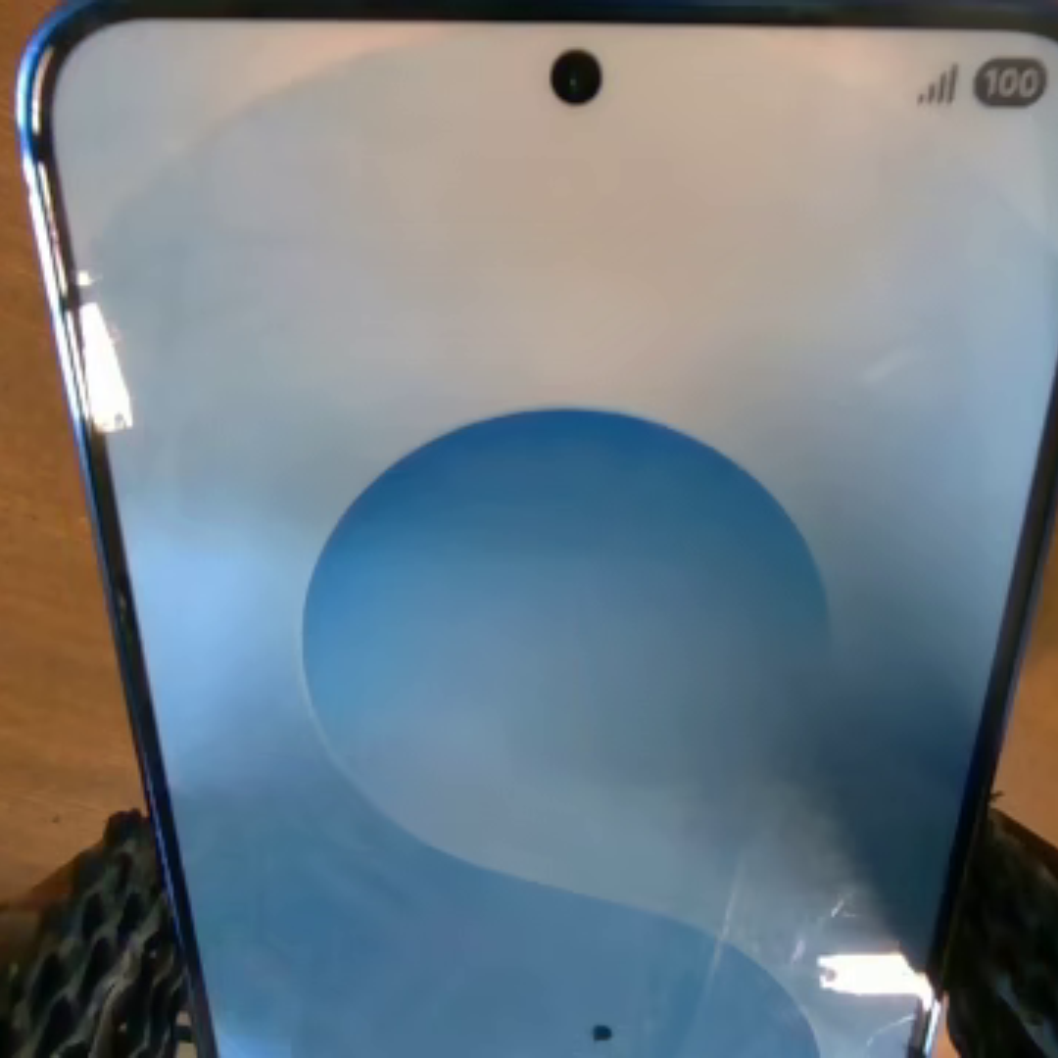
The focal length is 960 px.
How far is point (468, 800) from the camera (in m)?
0.087
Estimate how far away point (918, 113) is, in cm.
6.5
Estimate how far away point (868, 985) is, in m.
0.094
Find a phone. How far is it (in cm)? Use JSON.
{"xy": [577, 298], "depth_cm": 7.0}
